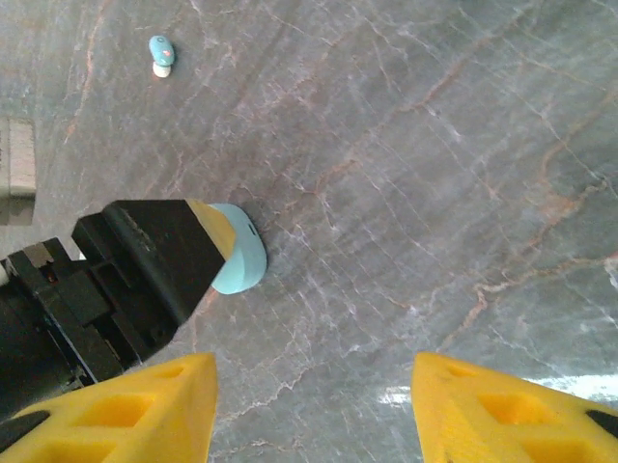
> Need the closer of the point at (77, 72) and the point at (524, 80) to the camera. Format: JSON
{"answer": "point at (524, 80)"}
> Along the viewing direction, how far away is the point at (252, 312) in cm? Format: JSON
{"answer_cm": 25.6}
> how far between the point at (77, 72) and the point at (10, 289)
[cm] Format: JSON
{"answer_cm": 31.0}
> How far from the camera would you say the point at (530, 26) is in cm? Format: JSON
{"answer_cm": 14.5}
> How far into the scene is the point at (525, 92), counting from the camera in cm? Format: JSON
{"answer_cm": 14.8}
